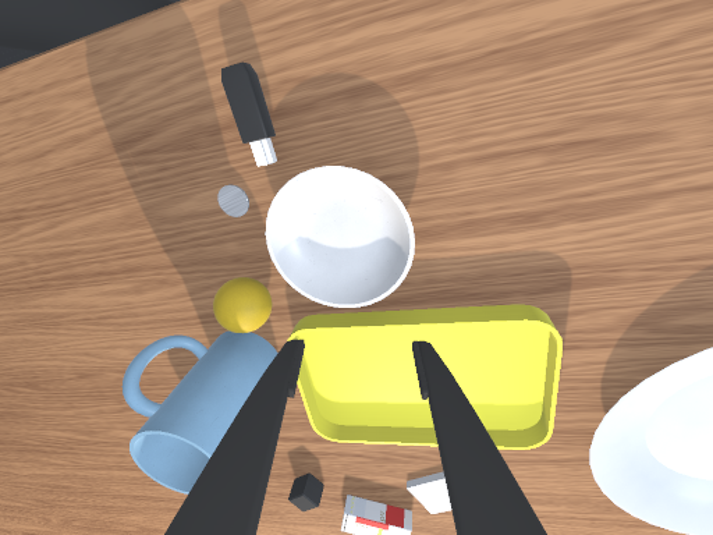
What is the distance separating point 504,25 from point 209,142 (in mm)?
188

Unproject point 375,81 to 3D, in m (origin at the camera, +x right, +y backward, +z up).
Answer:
(0.011, -0.189, 0.107)

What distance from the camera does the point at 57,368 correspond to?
36.6 cm

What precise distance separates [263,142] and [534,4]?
161 millimetres

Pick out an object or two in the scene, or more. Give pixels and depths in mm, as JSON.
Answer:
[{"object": "tile", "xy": [431, 492], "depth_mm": 341}, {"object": "coin", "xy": [233, 201], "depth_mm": 236}, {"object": "tray", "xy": [383, 383], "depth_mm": 290}, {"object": "bowl", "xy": [340, 237], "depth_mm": 232}, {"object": "block", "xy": [307, 492], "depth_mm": 357}, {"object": "plug", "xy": [249, 110], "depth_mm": 194}]

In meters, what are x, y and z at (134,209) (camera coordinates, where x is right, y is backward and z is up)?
(-0.173, -0.256, 0.045)

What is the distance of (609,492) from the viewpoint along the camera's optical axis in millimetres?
274

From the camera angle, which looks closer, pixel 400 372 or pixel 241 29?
pixel 241 29

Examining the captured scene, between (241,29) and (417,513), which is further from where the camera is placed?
(417,513)

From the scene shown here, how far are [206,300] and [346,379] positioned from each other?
141 mm

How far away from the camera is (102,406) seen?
385mm

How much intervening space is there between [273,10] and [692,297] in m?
0.312

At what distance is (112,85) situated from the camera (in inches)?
8.49

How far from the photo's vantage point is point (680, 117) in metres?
0.173

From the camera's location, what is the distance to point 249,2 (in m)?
0.182

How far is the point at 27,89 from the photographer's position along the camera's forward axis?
22.7 cm

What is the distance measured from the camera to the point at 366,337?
270 millimetres

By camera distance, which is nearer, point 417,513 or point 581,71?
point 581,71
